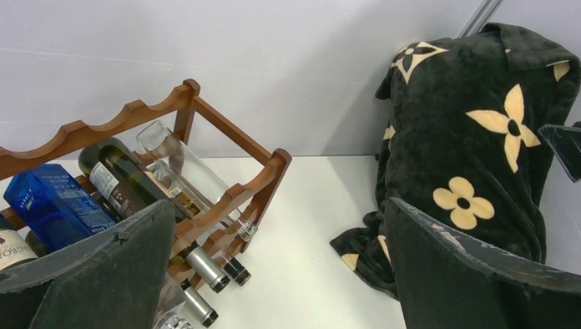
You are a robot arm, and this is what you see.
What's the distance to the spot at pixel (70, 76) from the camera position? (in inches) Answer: 24.6 inches.
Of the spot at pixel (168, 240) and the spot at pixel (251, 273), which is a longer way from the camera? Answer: The spot at pixel (251, 273).
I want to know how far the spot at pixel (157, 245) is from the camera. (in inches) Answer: 5.0 inches.
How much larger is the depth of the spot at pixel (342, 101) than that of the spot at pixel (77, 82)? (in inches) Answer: 12.0 inches.
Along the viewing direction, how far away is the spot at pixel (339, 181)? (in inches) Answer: 39.0 inches.
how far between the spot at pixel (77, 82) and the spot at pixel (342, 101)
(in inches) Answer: 23.8 inches.
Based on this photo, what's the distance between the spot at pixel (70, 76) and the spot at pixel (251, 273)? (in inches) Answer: 19.3 inches.
